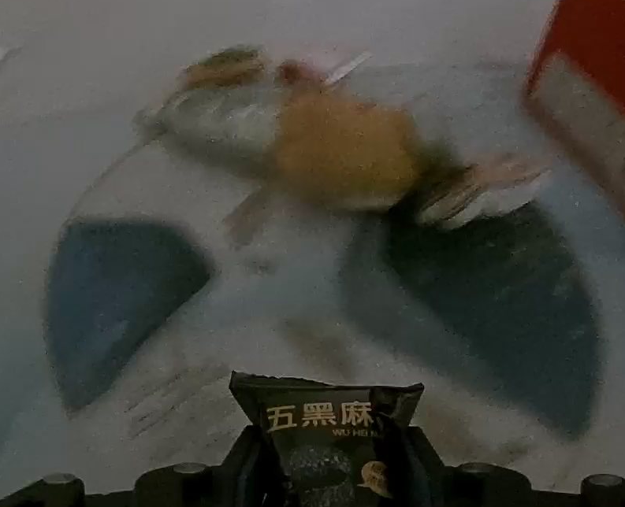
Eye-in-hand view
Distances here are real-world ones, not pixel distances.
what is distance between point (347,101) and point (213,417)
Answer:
It's about 0.14 meters.
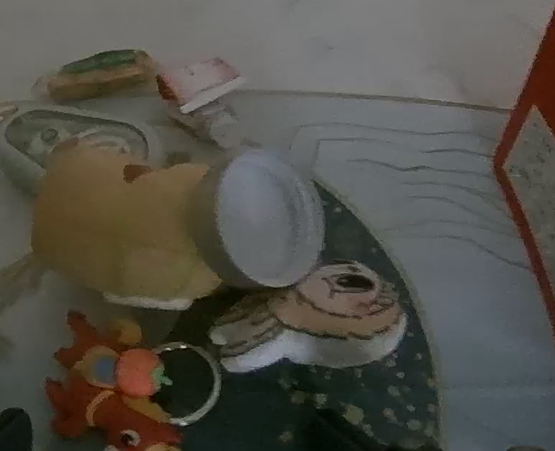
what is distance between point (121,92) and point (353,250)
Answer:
It's about 0.13 meters.
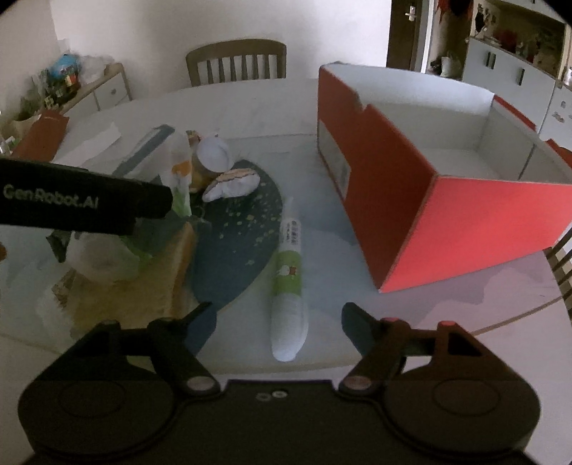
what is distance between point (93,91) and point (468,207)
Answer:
It's about 1.17 meters.
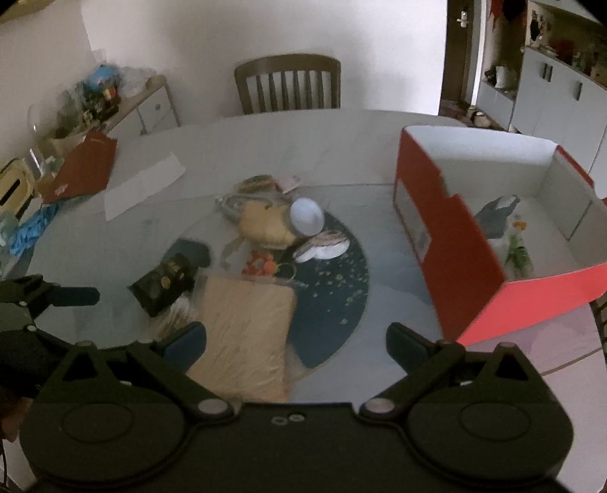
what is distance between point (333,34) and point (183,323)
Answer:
It's about 1.21 meters.
